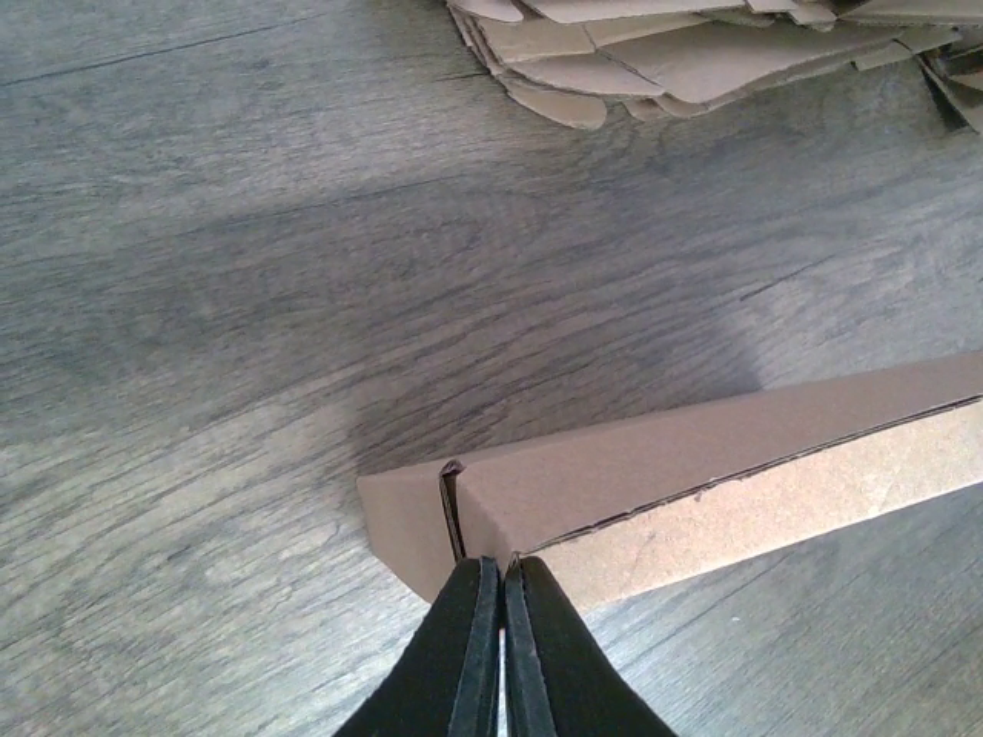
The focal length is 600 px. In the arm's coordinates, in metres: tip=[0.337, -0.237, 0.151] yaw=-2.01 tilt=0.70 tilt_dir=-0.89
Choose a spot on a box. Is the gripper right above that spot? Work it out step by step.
Box: pixel (636, 505)
Going straight down, the gripper lands at: (424, 555)
Offset right in the picture ≈ 0.026 m
Offset up in the picture ≈ 0.012 m
Picture right, in the arm's axes = (cos(yaw), sin(yaw)) = (cos(-2.01), sin(-2.01)) = (-0.425, -0.905)
Picture up, in the arm's axes = (-sin(yaw), cos(yaw)) = (0.905, -0.425)
Move = offset right × picture right + offset up × picture up = 0.026 × (-0.425, -0.905) + 0.012 × (0.905, -0.425) = (0.000, -0.029) m
New position = tip + move = (0.337, -0.237) + (0.000, -0.029) = (0.337, -0.266) m
Length of the move = √(0.000² + (-0.029)²) = 0.029 m
Lined up (within 0.02 m)? 0.029 ≥ 0.02, so no
